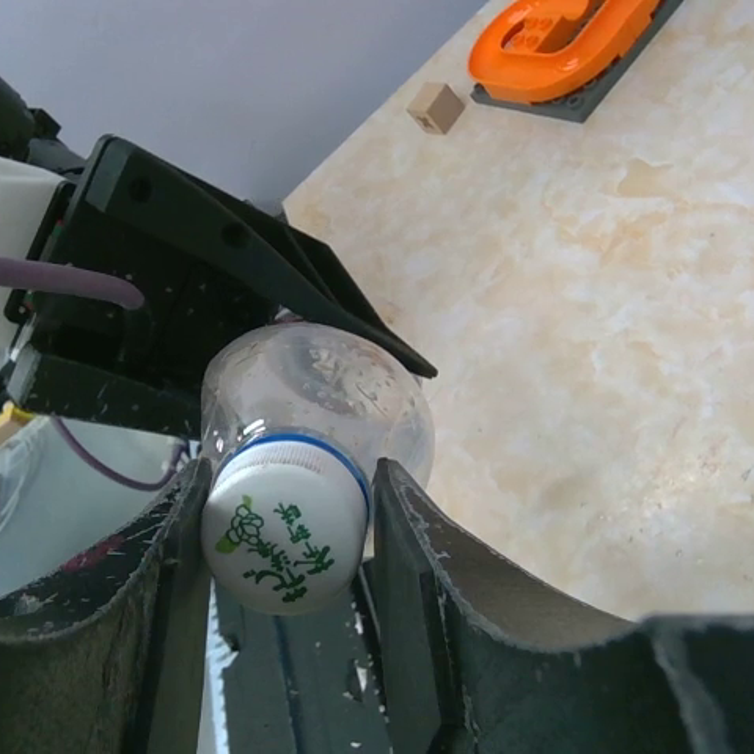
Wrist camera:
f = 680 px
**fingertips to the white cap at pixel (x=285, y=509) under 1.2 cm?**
no

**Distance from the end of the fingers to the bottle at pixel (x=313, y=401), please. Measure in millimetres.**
28 mm

